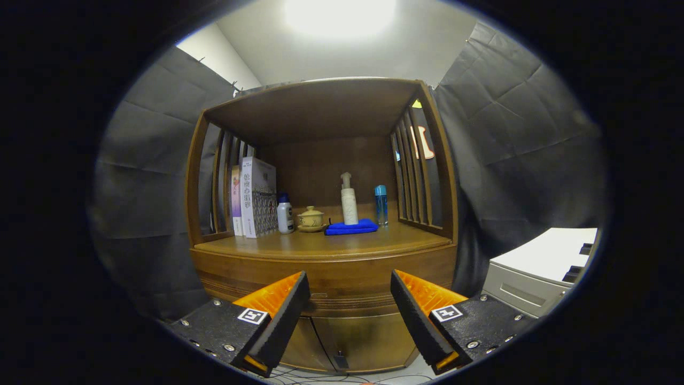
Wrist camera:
Operator: Determine the distance from the surface at <366, 69> to the bench near <320, 243>. Don't use digits.
Robot: two hundred fifty-five centimetres
Operator: From the camera, how far is the bench near <320, 243>? Don't use digits.
Robot: thirty-six centimetres
Operator: Estimate how far the surface at <420, 137> lies from the surface at <246, 165> in the physical scene. Don't use digits.
Robot: forty-six centimetres
Operator: Between the surface at <379, 193> and the surface at <420, 137>, what's closest to the camera?
Robot: the surface at <420, 137>
Operator: Where along the depth axis is the surface at <297, 114>, counting from the camera? Don't use digits.
Robot: forty-two centimetres
Operator: How far off is the surface at <379, 193> from the surface at <297, 114>? Don't use digits.
Robot: thirty-six centimetres
Operator: If I'm looking through this camera, how far away is the surface at <459, 262>? Don't use digits.
Robot: ninety-one centimetres
